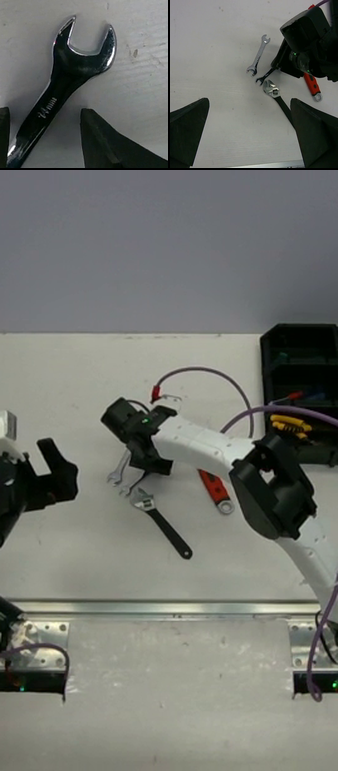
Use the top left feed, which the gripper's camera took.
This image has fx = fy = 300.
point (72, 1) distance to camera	5.2 inches.
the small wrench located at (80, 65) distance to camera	5.6 inches.
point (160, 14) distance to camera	5.5 inches.
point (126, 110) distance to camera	6.0 inches.
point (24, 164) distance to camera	6.3 inches.
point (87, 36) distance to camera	5.5 inches.
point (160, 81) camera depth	5.9 inches.
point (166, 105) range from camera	6.1 inches.
